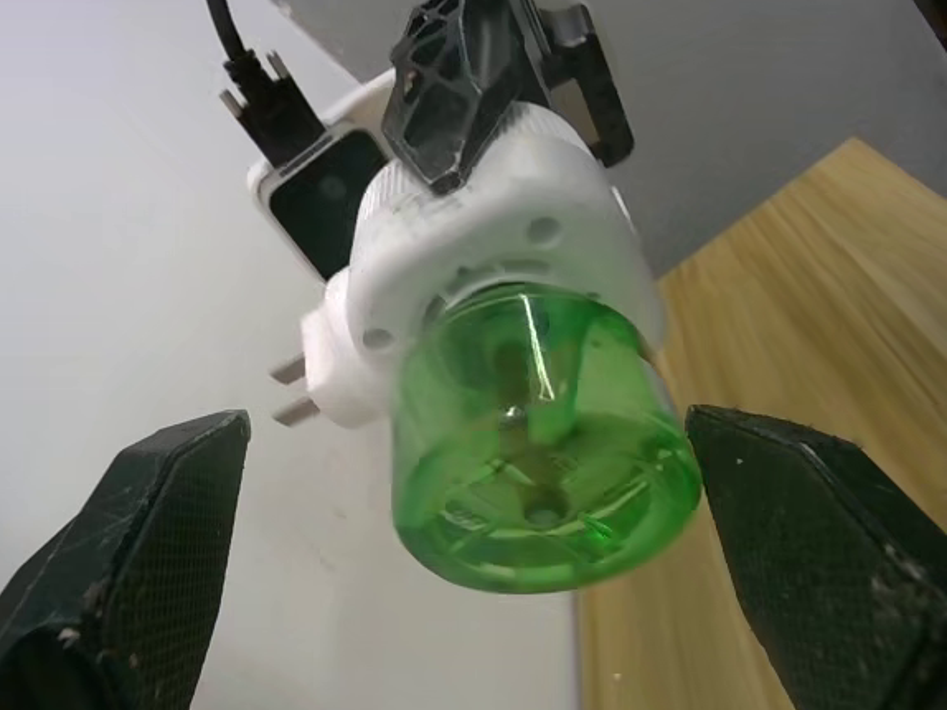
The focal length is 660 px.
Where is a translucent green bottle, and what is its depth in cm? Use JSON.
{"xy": [545, 469], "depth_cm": 9.7}
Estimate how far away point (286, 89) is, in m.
0.19
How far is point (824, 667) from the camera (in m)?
0.07
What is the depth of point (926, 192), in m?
0.47
